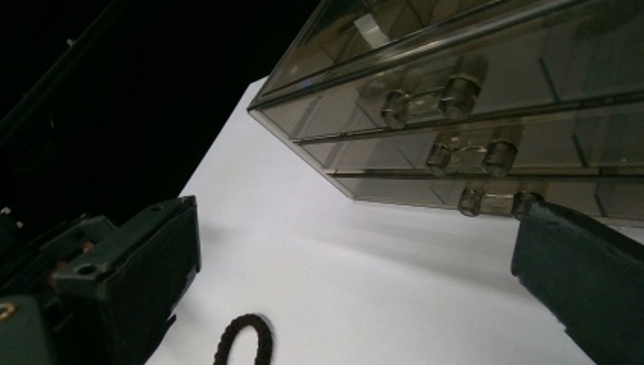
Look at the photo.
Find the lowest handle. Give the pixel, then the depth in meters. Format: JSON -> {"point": [492, 201], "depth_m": 0.155}
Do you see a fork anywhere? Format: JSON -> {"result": false}
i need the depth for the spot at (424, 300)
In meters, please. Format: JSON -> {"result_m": 0.167}
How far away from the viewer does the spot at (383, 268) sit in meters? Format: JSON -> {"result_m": 0.197}
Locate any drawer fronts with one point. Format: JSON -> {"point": [470, 98]}
